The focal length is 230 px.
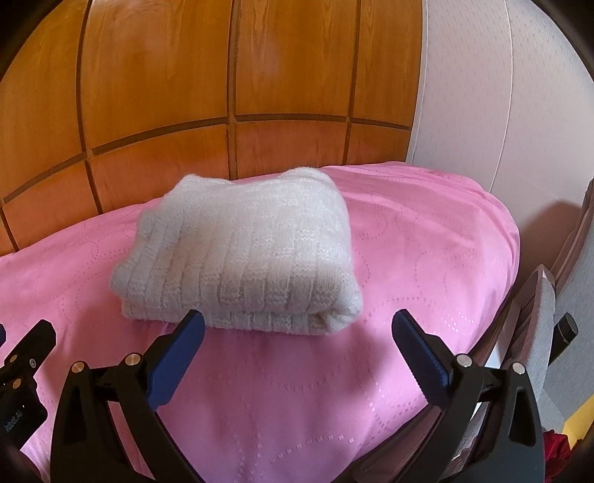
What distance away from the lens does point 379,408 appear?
0.15 meters

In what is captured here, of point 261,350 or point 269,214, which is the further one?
point 269,214

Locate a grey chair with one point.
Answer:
(535, 334)

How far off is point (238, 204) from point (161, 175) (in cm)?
40.5

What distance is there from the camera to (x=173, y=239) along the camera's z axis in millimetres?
189

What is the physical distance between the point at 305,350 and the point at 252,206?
0.476ft

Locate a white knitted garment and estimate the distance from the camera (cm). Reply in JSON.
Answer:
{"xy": [244, 253], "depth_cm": 17.5}

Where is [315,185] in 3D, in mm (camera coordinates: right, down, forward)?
(22, -74, 262)

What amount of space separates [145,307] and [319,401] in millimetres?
156

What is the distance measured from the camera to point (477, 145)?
57.0 cm

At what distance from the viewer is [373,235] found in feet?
1.09

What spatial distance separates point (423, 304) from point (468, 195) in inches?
18.49

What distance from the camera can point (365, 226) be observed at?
0.36 m

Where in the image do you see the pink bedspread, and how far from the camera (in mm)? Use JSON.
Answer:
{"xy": [408, 260], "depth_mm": 288}

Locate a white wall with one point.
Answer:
(482, 93)

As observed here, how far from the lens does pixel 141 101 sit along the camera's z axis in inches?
13.73

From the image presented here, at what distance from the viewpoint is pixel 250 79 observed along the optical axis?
44.5cm

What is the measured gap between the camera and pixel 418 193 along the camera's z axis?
0.50 m

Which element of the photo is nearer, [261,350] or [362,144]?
[261,350]

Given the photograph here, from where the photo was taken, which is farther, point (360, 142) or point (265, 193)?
point (360, 142)

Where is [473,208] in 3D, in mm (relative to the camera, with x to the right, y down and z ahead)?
(434, -98, 433)
